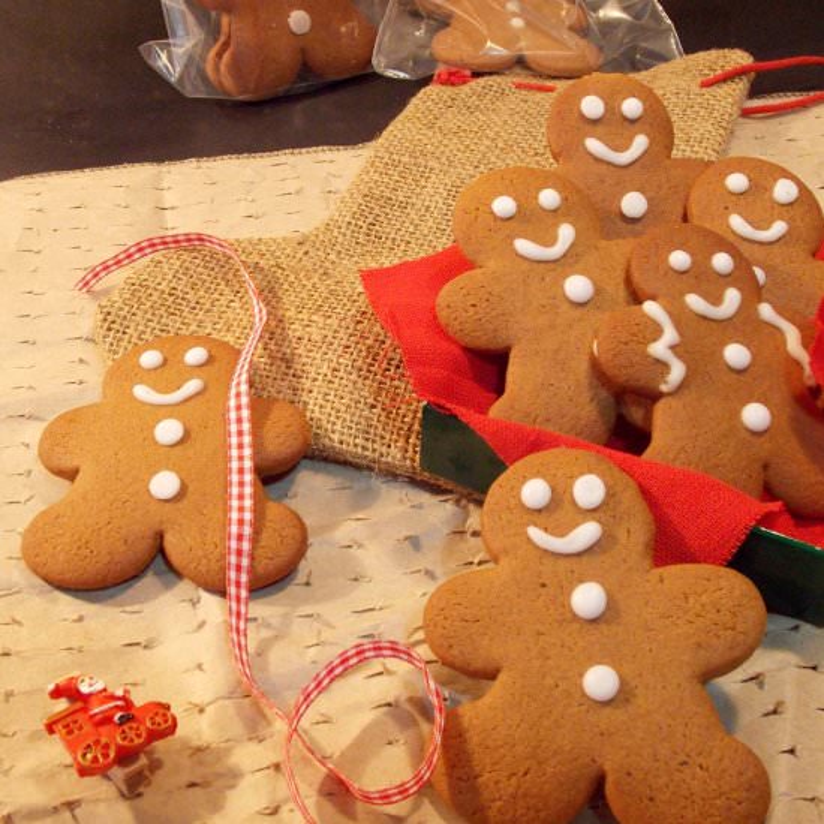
Question: Quick one: how much further out is the burlap sack near (366, 235) than the white icing smile near (568, 540) (mm)?
Answer: 138

Question: how far is the burlap sack near (366, 235) from the gingerbread man cookie near (161, 474) in real life
I need it in mm.
Answer: 135

Question: What distance separates the red toy train ornament near (105, 724) from the surface at (809, 677) (mm)?
Answer: 185

